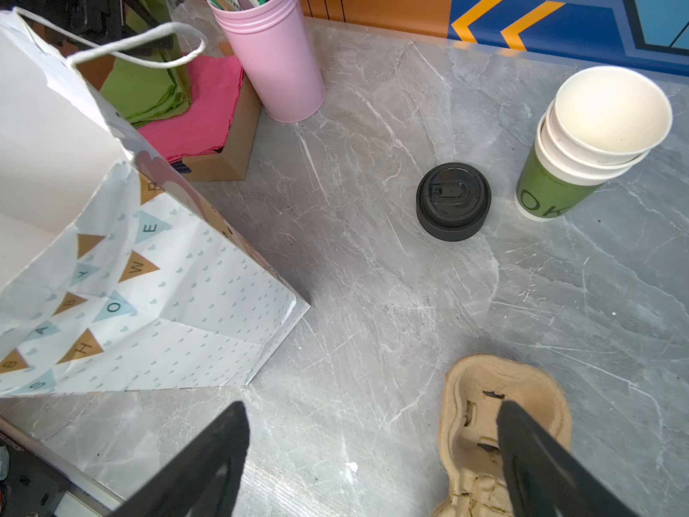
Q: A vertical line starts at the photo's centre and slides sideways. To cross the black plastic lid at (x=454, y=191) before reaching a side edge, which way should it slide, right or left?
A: Right.
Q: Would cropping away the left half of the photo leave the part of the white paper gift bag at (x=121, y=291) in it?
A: No.
